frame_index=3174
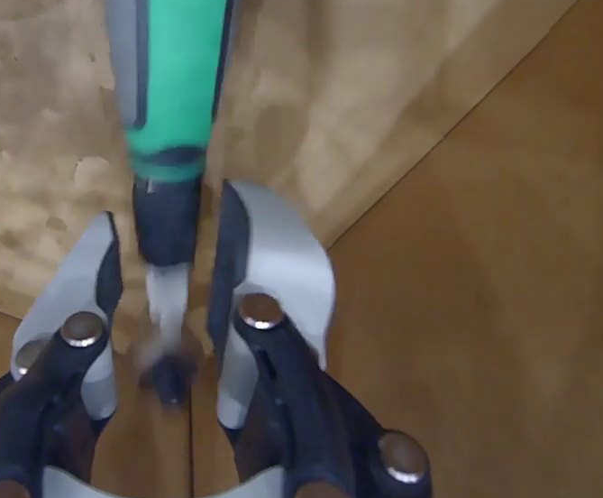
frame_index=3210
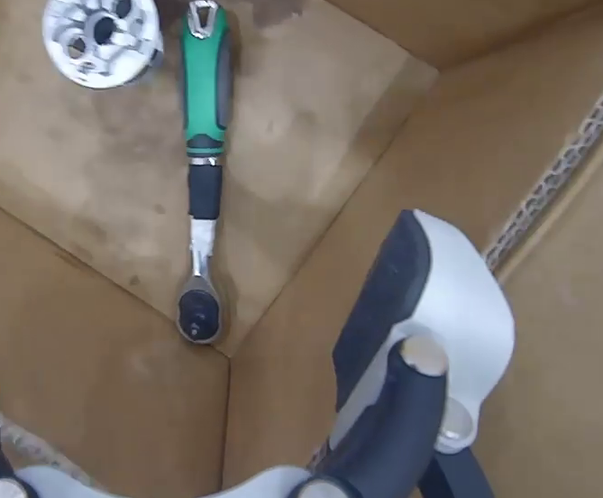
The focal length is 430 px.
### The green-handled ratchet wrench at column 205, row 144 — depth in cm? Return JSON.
{"value_cm": 24.2}

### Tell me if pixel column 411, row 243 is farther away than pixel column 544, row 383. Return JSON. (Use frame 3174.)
{"value": true}

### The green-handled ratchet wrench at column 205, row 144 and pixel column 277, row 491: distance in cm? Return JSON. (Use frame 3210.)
{"value_cm": 20.6}

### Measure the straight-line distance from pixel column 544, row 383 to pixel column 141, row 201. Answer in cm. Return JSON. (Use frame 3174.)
{"value_cm": 10.1}

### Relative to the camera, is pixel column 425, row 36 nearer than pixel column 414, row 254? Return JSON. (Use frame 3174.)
{"value": true}

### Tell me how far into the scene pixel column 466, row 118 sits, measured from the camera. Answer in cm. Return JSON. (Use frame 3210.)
{"value_cm": 19.8}

